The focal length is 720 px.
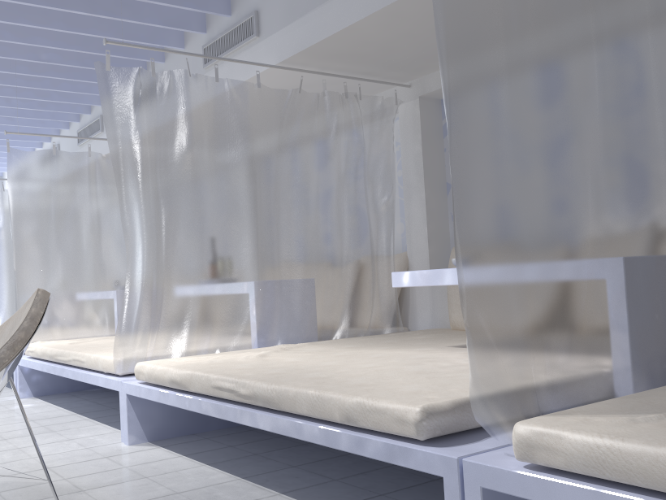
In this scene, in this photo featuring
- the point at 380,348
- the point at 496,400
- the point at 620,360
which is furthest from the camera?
the point at 380,348

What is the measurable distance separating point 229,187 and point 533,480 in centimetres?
269

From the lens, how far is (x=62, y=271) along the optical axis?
5447mm

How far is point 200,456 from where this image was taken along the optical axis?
3.10 metres

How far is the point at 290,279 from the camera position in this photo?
411 centimetres

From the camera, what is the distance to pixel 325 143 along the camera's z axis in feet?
14.1

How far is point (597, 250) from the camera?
82.3 inches

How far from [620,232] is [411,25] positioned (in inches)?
75.8

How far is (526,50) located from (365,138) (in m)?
2.63

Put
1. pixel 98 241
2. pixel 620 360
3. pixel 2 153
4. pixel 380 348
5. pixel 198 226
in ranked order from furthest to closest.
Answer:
pixel 2 153
pixel 98 241
pixel 198 226
pixel 380 348
pixel 620 360

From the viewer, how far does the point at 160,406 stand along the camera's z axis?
11.5 ft

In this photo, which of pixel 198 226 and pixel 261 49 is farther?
pixel 261 49

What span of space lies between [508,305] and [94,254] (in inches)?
176

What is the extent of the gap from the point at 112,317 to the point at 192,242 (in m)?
2.27

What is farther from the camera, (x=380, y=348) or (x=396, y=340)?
(x=396, y=340)

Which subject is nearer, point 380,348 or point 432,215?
point 380,348

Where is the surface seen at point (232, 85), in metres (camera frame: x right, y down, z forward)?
(-0.55, -0.90, 3.94)

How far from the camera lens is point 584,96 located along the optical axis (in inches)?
81.3

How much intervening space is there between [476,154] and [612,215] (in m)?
0.60

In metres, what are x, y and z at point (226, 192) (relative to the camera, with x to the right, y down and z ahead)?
(-0.58, -0.31, 3.87)

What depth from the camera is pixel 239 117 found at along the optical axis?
3917 millimetres

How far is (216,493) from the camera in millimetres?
2527

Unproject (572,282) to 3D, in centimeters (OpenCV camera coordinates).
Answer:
(64, 9, 194)
